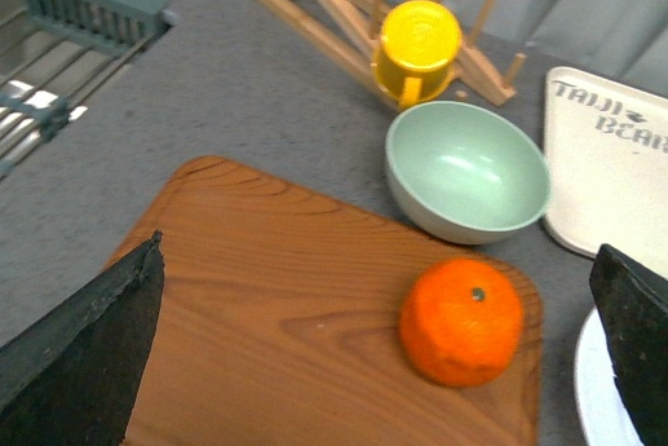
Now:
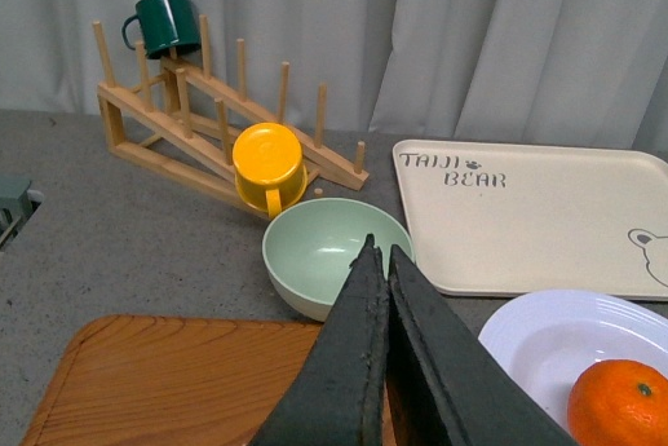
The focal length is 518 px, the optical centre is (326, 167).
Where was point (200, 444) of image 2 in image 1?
[279, 309]
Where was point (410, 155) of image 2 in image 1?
[565, 85]
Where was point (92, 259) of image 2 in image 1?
[212, 95]
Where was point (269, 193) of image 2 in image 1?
[409, 80]
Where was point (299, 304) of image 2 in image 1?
[409, 206]
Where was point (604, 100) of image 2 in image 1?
out of view
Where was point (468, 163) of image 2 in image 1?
[630, 113]
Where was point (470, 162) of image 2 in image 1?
[634, 113]
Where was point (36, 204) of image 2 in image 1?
[169, 26]
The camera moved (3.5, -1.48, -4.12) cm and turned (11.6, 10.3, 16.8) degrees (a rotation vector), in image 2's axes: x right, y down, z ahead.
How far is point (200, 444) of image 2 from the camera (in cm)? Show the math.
Same point in image 1: (279, 309)
Lens distortion: small
Without the rotation = (279, 309) rotated by (-11.6, -10.3, -16.8) degrees = (241, 458)
Parallax in x = 241 - 200 = 41 px
Pixels from centre = 241 - 326 = -85 px
Depth = (focal length * move right - pixels from centre * move ahead) / parallax = (518 * 3.5 - (-85) * (-4.12)) / 41 = (1813 - 350.2) / 41 = 1462.8 / 41 = 35.7 cm
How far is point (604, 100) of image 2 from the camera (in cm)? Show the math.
Same point in image 1: out of view, so can't triangulate
Depth by eye ~ 71.7 cm
